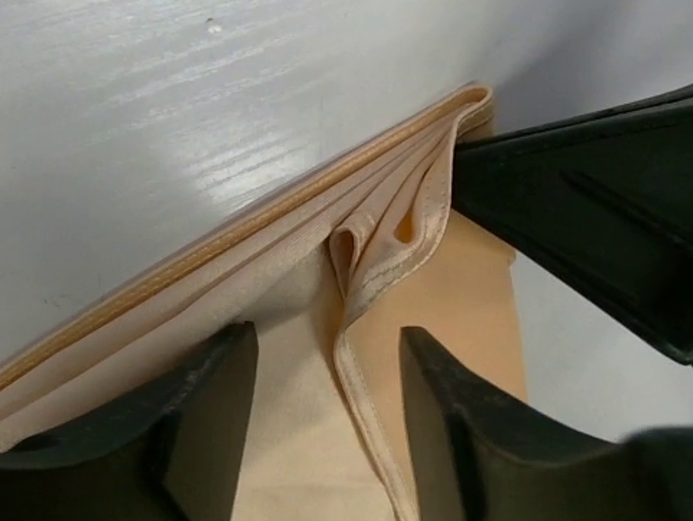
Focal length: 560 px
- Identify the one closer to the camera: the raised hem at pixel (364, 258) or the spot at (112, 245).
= spot at (112, 245)
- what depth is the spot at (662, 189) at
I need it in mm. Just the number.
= 134
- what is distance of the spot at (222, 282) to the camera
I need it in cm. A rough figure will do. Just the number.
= 14
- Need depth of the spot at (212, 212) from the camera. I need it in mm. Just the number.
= 136
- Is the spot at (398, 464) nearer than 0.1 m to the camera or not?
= No.
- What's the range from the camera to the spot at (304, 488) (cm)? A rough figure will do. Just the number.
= 18
